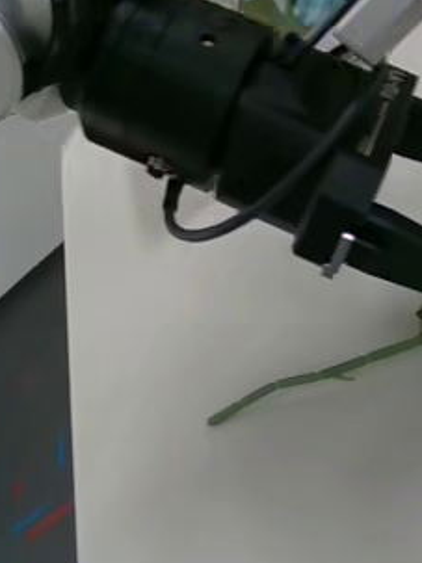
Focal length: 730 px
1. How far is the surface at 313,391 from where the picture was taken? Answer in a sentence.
Measured from the camera, the surface at 313,391 is 444 mm away.
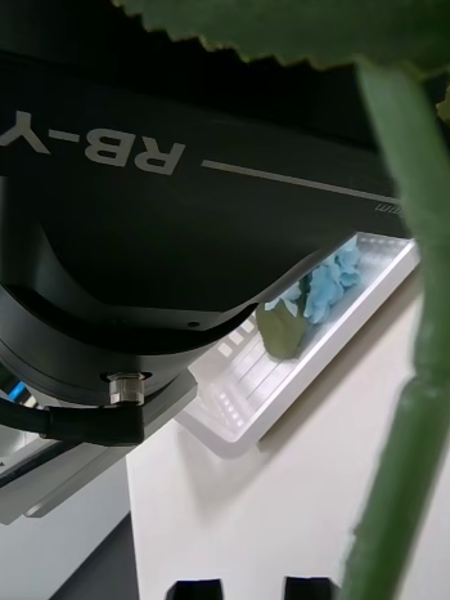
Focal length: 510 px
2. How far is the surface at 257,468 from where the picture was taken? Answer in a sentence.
Measured from the camera, the surface at 257,468 is 536 mm away.
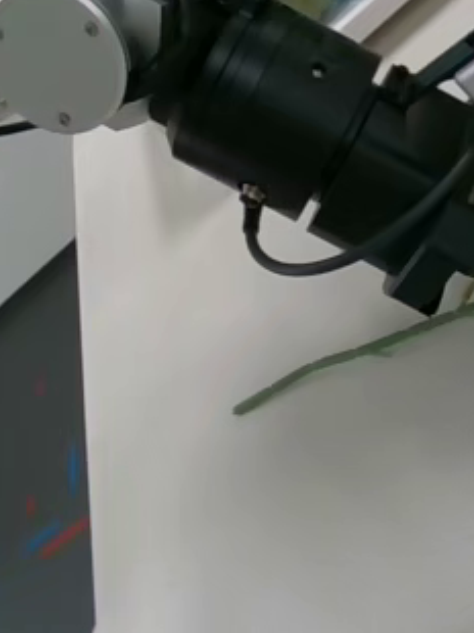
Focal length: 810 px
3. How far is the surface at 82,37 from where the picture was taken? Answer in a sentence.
Measured from the camera, the surface at 82,37 is 324 mm away.
